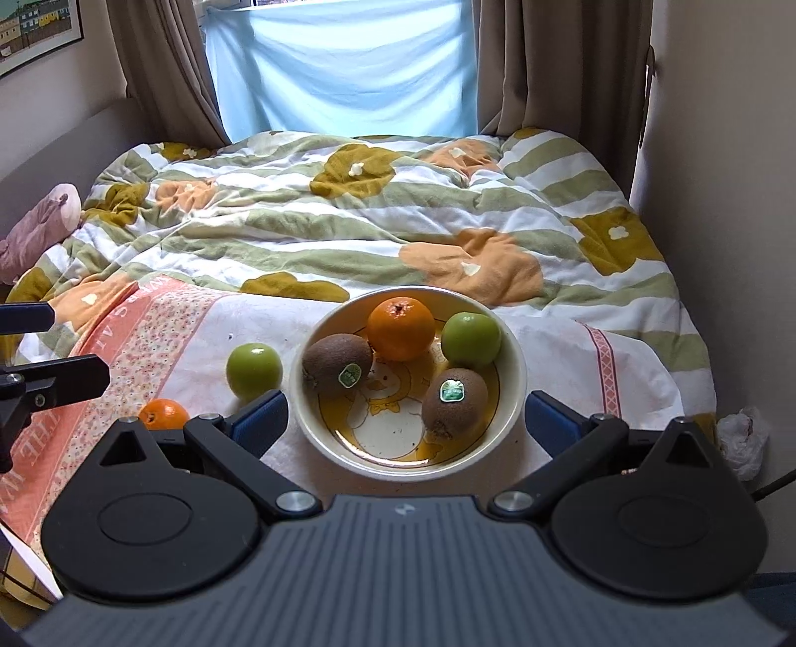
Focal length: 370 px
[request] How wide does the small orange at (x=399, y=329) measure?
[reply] 0.060 metres
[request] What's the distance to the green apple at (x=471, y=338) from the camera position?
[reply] Estimated at 0.311 metres.
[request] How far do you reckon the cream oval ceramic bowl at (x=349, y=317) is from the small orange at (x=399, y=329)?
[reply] Estimated: 0.070 metres.
